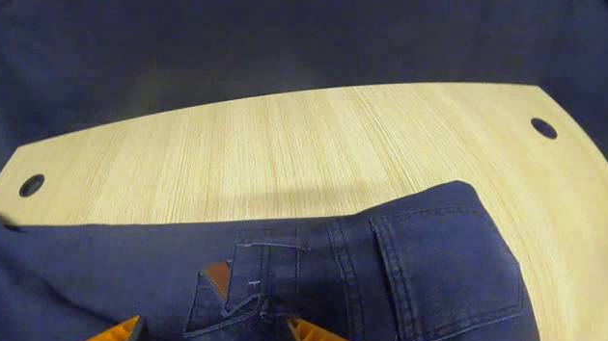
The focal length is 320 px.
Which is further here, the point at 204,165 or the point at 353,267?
the point at 204,165

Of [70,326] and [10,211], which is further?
[10,211]

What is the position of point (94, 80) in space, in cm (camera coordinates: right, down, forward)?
(-32.6, -17.9, 39.8)

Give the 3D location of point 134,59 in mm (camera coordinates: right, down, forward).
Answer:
(-238, -198, 385)

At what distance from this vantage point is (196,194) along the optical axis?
32.5 centimetres

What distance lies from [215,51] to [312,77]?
0.150 meters

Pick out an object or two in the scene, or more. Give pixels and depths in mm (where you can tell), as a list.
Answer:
- wooden table (309, 138): 386 mm
- back pocket (450, 263)

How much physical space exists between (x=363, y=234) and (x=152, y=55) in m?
0.391

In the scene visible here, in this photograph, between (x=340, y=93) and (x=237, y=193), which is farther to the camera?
(x=340, y=93)

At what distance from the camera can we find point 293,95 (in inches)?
17.97

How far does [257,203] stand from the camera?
0.311m

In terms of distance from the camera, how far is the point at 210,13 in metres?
0.352

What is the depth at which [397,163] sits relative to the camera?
0.343 meters

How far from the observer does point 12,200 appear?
33.1 cm

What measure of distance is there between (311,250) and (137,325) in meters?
0.140

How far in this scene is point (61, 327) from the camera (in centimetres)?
16.8

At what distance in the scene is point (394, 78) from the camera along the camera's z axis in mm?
470

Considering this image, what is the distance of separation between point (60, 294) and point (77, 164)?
0.272 meters
